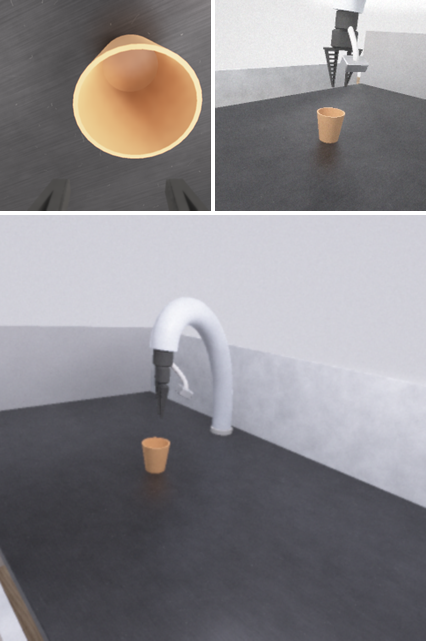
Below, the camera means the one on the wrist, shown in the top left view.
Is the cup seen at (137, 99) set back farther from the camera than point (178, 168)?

nope

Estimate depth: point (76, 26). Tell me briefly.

Somewhere near 22.5 cm.

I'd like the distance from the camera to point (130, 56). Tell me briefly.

23.2 cm or so.

